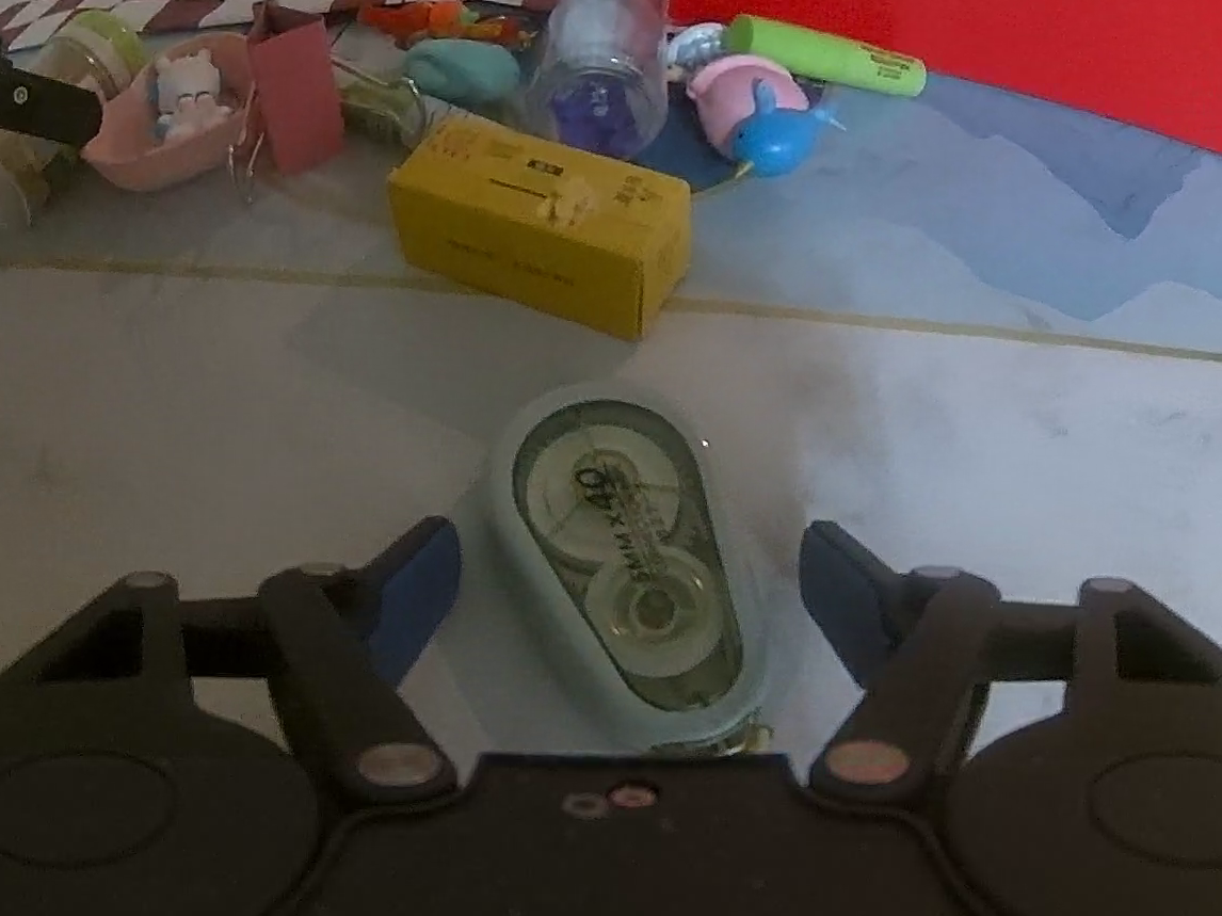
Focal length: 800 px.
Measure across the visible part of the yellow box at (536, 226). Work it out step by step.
True size ≈ 4.2 cm
Edge pixels: (514, 300), (562, 145)
Size in the image = sqrt((562 - 514)^2 + (300 - 145)^2) = 162 px
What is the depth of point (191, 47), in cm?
25.3
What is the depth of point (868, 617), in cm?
10.1
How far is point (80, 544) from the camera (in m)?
0.156
